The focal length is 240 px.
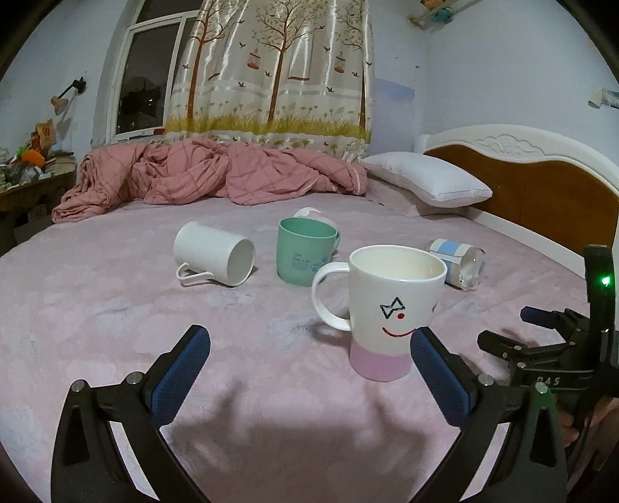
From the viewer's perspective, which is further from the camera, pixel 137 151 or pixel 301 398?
pixel 137 151

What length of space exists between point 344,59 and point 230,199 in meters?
1.046

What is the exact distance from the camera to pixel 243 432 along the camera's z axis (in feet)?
0.420

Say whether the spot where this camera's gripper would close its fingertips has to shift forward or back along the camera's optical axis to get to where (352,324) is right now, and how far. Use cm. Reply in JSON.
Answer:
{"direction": "forward", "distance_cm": 5.8}

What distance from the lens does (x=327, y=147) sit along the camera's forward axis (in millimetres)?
1241

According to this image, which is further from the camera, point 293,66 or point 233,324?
point 293,66

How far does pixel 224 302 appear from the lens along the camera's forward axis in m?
0.290

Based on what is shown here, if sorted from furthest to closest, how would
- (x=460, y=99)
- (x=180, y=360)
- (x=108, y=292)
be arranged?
(x=460, y=99) → (x=108, y=292) → (x=180, y=360)

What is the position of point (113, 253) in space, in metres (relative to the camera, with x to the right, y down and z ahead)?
(-0.414, -0.010, 0.381)

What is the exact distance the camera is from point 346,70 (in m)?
1.030

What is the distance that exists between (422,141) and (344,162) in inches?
25.86

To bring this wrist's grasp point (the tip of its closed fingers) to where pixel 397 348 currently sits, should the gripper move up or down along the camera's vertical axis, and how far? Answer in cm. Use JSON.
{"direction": "down", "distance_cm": 3.5}

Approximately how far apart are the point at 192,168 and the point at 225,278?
781 mm

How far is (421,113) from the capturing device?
4.350 ft

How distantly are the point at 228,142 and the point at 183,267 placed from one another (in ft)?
3.473

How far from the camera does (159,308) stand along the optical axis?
25.1 centimetres

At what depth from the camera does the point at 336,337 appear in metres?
0.243

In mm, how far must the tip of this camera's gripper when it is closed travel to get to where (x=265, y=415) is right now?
89

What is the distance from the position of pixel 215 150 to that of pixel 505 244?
138.4cm

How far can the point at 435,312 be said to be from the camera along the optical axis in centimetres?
29.3

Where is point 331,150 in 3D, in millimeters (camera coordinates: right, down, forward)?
(131, -614, 1256)

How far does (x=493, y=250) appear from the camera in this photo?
58.5cm

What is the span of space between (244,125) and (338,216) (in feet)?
2.689

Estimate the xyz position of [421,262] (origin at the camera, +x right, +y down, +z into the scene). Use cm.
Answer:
(10.1, 0.4, 19.5)

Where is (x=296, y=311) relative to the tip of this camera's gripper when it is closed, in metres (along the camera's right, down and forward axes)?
(-0.015, 0.030, 0.155)

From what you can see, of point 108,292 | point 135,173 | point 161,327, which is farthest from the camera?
point 135,173

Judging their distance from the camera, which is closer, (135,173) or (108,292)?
(108,292)
